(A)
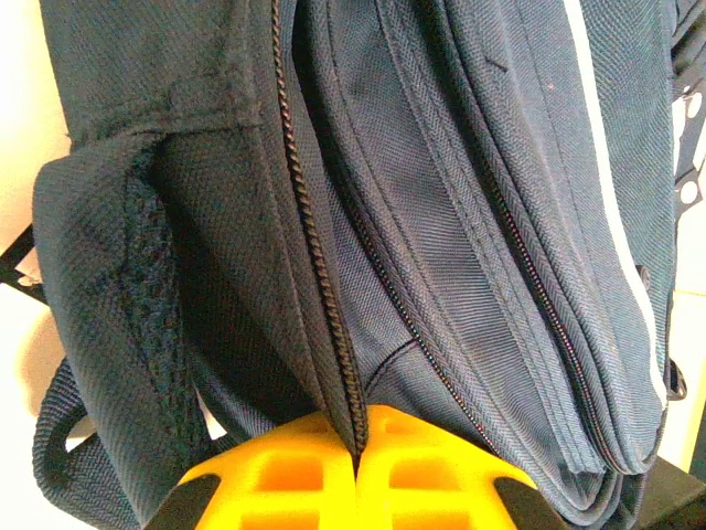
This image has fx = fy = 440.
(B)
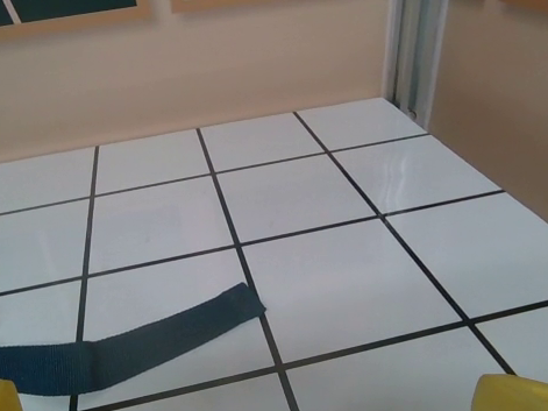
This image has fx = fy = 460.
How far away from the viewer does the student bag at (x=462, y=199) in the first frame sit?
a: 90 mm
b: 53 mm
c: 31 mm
a
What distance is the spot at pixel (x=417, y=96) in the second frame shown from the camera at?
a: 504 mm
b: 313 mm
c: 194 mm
a
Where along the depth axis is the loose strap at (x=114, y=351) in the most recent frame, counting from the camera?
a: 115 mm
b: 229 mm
b
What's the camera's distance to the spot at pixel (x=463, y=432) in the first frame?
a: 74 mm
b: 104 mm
b
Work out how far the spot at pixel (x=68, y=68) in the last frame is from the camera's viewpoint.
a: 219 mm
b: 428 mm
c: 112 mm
b
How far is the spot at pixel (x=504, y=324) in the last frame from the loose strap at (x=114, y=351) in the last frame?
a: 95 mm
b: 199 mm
b
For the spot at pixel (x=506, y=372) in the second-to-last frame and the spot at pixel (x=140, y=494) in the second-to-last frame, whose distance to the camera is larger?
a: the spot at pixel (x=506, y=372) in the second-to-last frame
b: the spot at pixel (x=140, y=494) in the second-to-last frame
a
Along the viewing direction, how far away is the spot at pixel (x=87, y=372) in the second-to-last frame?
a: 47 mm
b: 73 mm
b
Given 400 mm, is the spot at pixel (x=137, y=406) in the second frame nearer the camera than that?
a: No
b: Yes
b
